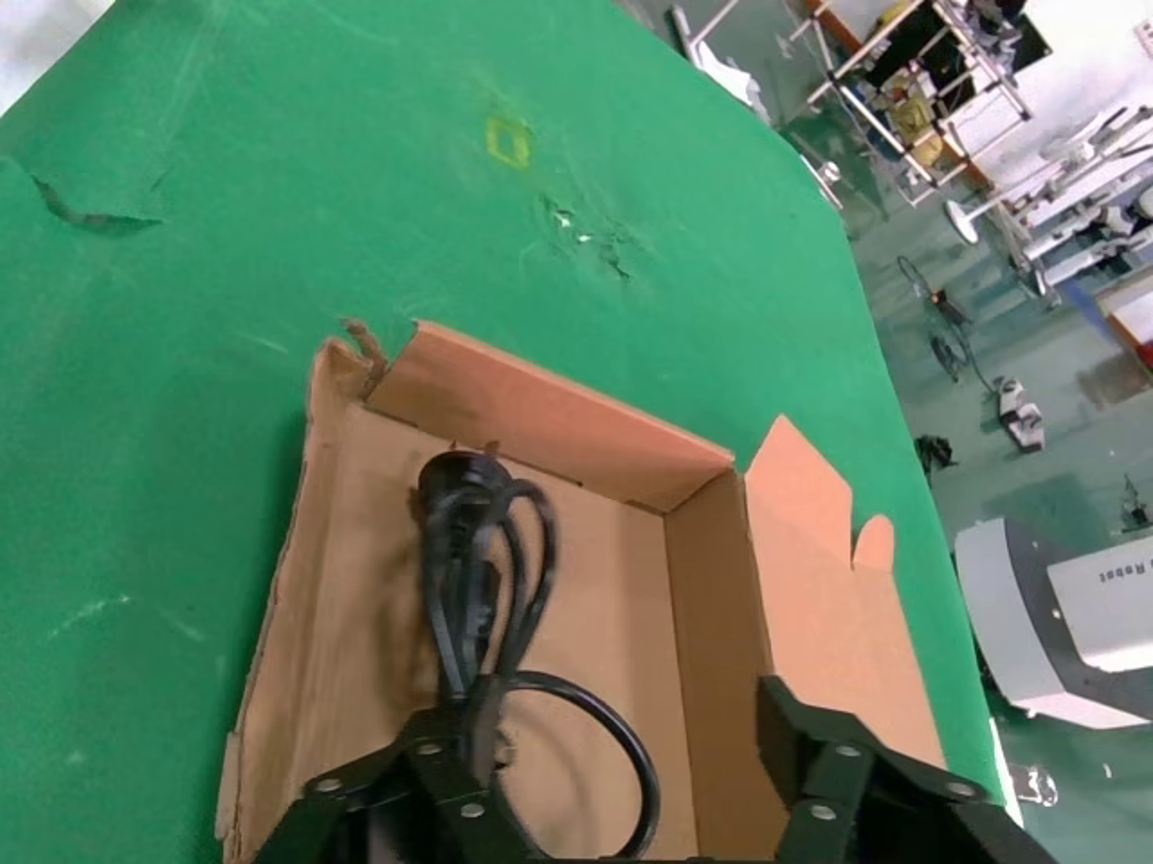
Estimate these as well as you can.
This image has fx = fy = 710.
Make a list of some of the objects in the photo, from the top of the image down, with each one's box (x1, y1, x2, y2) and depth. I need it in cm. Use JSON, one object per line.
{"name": "white and gray machine", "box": [946, 104, 1153, 297], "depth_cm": 465.9}
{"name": "black power cable", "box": [897, 256, 998, 396], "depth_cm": 372.3}
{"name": "open cardboard box", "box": [218, 322, 942, 862], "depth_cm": 35.5}
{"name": "black power cable", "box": [418, 450, 659, 859], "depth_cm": 26.4}
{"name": "white and gray machine", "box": [955, 518, 1153, 729], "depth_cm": 194.6}

